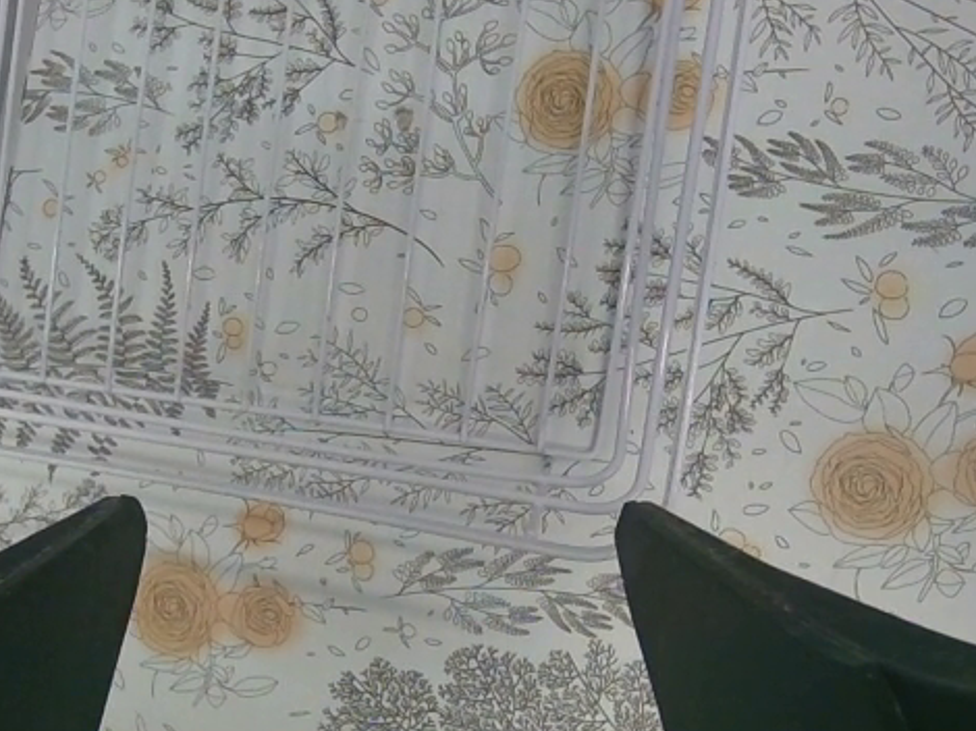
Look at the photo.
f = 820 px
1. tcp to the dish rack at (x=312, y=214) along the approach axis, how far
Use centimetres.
The along-axis distance from the fingertips to the dish rack at (x=312, y=214) works out to 20.2 cm.
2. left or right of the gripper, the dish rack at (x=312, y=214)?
From the hand's current position, the dish rack at (x=312, y=214) is to the left.
